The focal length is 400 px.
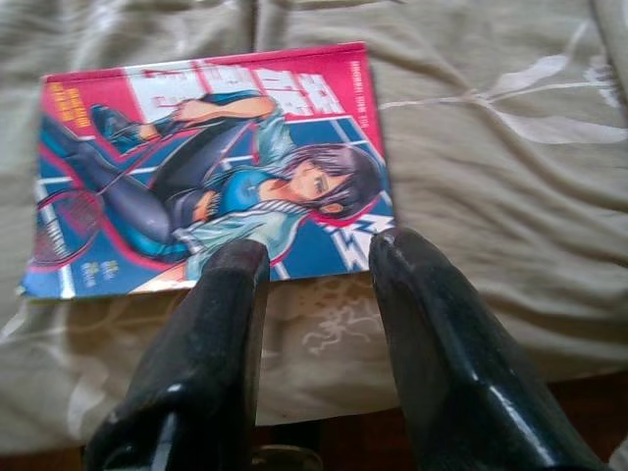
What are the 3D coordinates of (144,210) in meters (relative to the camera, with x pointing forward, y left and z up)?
(0.233, 0.099, 0.013)

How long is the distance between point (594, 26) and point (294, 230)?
230 millimetres

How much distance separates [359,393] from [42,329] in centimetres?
19.6

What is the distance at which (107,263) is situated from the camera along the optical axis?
0.740ft

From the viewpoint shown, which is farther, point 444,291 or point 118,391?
point 118,391

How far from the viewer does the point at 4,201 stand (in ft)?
0.804

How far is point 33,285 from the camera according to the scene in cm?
21.8

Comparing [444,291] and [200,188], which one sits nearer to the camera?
[444,291]

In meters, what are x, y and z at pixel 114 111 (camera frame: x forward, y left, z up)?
(0.246, 0.124, 0.076)

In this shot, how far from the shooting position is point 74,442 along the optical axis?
9.45 inches

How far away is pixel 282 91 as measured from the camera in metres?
0.246

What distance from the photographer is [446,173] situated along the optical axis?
24.2cm

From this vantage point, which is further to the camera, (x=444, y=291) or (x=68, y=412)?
(x=68, y=412)

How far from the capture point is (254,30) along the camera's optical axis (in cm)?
26.0

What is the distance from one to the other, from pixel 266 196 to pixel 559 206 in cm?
17.8

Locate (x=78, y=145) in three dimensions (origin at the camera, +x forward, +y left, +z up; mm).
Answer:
(241, 143, 53)

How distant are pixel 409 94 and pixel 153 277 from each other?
0.632ft

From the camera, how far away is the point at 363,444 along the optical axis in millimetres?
820

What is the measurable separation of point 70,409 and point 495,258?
10.71 inches

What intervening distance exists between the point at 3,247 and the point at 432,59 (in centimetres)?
29.5

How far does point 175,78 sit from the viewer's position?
250 mm
